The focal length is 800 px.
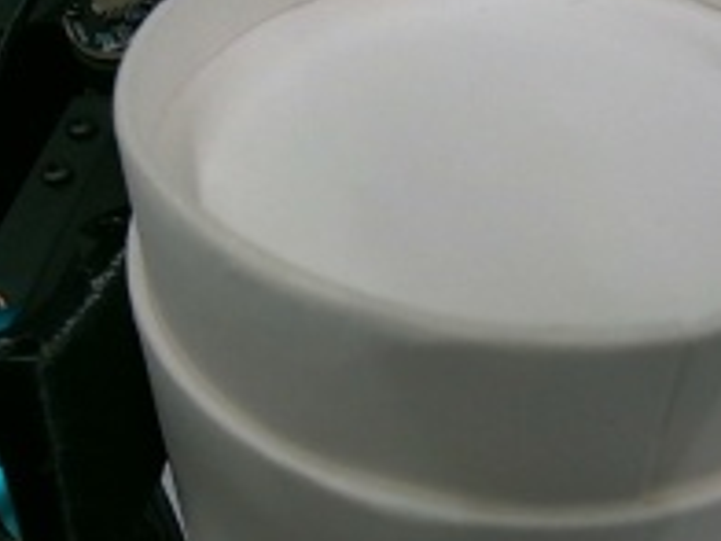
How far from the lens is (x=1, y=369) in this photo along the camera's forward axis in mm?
72

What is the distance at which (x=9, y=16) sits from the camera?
14.5 cm

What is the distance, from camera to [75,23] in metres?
0.144

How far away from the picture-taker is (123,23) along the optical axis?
14.5 cm
